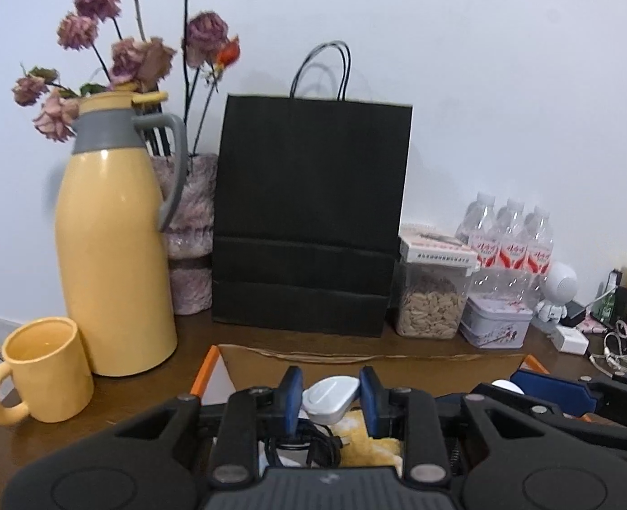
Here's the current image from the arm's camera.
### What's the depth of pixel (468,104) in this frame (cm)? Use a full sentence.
The depth of pixel (468,104) is 49.0 centimetres.

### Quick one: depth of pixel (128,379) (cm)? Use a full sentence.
Looking through the camera, pixel (128,379) is about 32.6 centimetres away.

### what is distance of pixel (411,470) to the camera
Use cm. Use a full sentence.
Pixel (411,470) appears at a camera distance of 5.5 centimetres.

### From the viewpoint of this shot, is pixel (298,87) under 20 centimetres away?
No

